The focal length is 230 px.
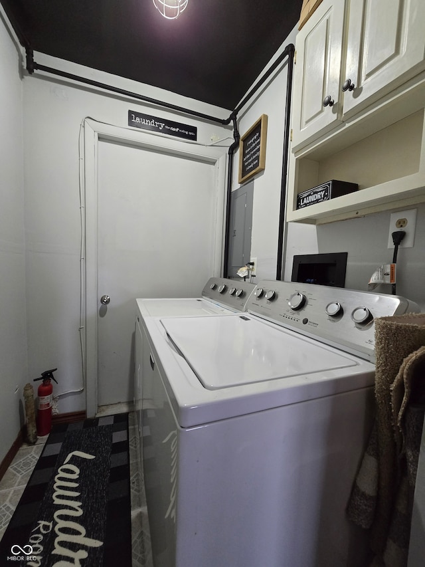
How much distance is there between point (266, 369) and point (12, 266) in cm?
170

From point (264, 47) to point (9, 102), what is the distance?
1.64 m

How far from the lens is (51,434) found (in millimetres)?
1630

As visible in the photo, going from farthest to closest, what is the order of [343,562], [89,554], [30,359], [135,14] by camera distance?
[30,359] → [135,14] → [89,554] → [343,562]

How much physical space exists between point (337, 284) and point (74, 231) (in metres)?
1.82

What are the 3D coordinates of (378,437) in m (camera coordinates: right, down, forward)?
(0.40, 0.37, 0.56)

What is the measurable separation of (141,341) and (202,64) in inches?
76.6

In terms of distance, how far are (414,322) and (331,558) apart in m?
0.64

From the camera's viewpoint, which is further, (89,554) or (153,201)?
(153,201)

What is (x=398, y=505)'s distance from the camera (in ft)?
1.77

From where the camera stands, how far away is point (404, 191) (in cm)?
65

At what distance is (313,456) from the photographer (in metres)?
0.53

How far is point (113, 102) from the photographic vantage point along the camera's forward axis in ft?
5.91

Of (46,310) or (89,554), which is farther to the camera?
(46,310)

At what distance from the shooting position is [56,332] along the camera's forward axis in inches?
69.6

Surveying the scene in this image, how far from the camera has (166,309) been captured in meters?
1.33

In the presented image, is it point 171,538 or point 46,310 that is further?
point 46,310

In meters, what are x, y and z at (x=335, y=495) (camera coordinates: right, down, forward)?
(0.31, 0.53, 0.58)

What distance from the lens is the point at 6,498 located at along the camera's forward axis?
46.0 inches

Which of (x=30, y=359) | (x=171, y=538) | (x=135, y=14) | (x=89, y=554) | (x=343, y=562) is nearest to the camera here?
(x=171, y=538)

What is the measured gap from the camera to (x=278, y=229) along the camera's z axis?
4.97ft

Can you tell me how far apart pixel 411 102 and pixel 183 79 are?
171cm

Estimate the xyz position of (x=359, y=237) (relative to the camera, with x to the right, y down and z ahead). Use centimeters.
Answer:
(64, -20, 101)
